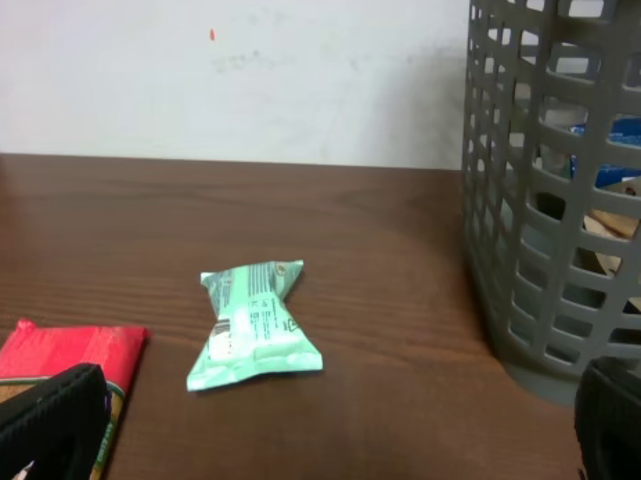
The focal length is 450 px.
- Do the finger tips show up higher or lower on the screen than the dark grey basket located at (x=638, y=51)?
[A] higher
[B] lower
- [B]
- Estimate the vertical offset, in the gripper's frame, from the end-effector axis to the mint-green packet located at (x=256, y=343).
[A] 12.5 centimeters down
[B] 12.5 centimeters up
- [A]
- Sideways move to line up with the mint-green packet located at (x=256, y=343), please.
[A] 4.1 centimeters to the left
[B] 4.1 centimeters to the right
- [A]
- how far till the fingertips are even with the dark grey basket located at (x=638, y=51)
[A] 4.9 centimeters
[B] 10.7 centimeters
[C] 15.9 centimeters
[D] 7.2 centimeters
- [B]
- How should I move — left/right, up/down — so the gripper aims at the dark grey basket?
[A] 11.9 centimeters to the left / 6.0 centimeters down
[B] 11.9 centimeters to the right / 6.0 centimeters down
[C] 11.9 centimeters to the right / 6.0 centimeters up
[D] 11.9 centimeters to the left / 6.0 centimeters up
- [C]
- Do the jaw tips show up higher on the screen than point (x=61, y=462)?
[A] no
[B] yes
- [B]
